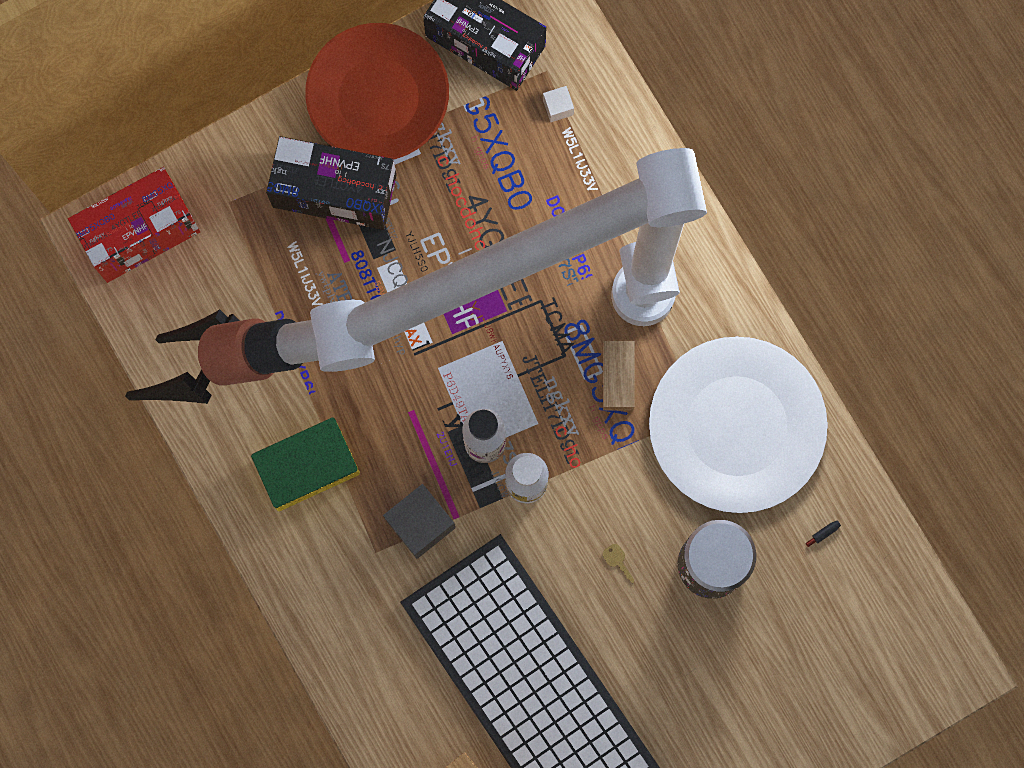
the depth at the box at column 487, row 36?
2.45 m

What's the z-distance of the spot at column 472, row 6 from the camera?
2.45 m

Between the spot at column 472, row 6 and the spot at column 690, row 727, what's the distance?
0.81 m

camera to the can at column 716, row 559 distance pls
2.31 m

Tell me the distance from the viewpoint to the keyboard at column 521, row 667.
2.39 m

